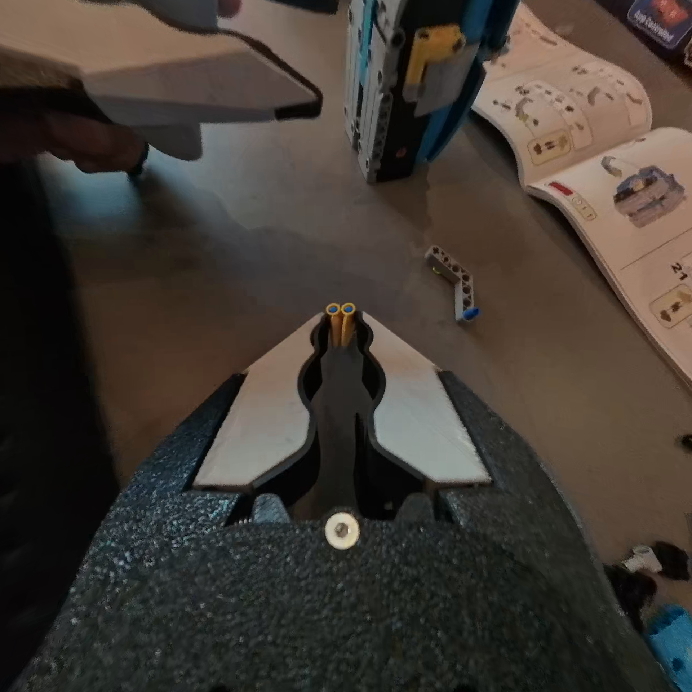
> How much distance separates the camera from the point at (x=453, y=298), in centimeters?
17.9 cm
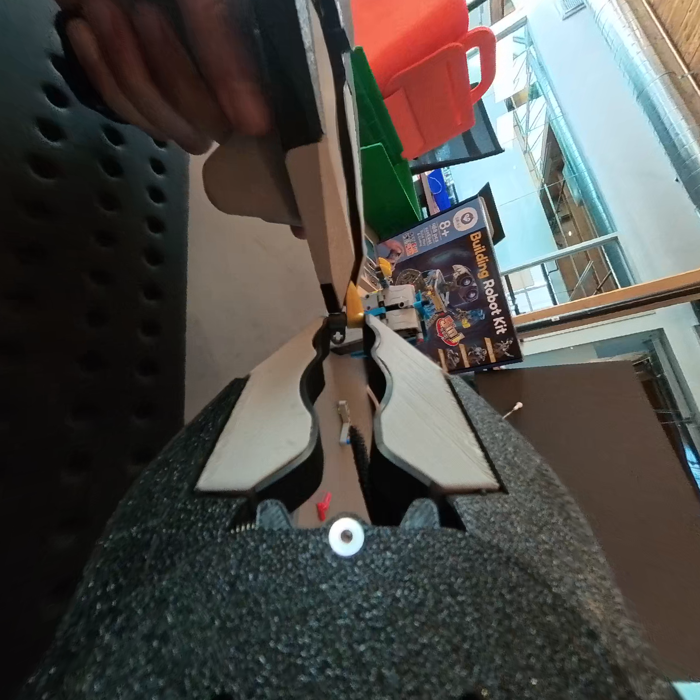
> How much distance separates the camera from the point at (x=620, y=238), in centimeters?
331.1 cm
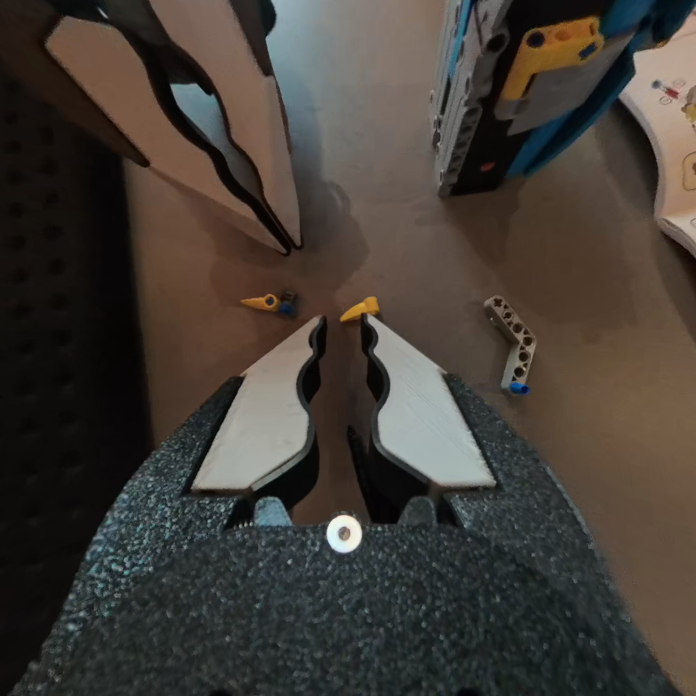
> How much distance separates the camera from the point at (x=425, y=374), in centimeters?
9.5 cm
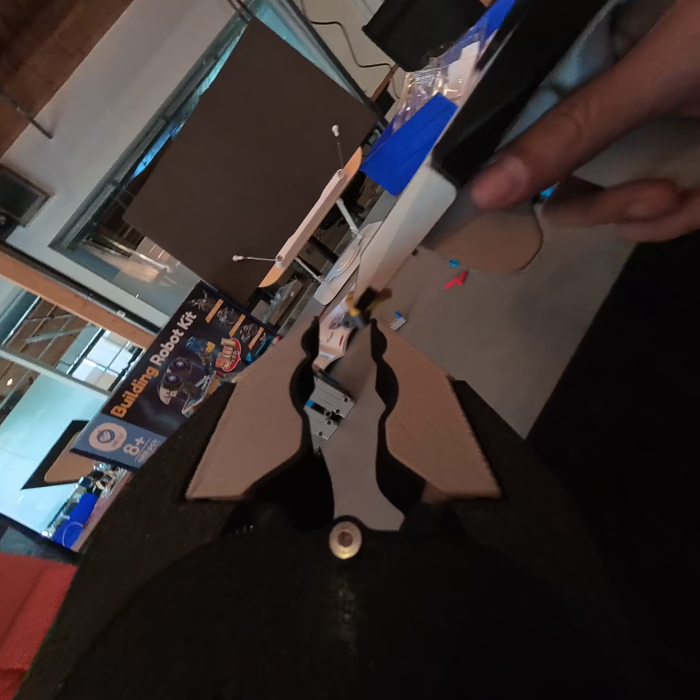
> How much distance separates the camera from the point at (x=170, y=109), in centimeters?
326.6 cm
